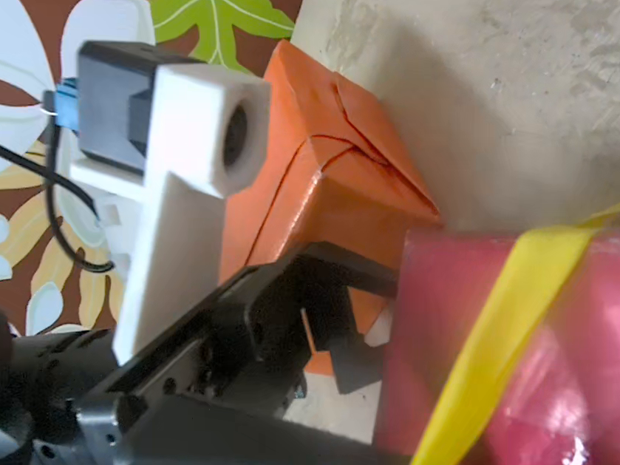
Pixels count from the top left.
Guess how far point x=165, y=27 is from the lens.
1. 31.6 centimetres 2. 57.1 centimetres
2. 57.1 centimetres
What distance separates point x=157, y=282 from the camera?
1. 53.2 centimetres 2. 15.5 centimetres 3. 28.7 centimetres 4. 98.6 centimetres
2. 15.5 centimetres
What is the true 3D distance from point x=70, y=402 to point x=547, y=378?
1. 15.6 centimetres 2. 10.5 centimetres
1. 15.6 centimetres
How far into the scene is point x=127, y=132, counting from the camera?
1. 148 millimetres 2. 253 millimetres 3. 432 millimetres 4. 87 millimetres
1. 148 millimetres
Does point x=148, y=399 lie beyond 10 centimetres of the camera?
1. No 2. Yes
2. Yes
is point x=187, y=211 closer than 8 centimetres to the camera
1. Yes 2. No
2. No
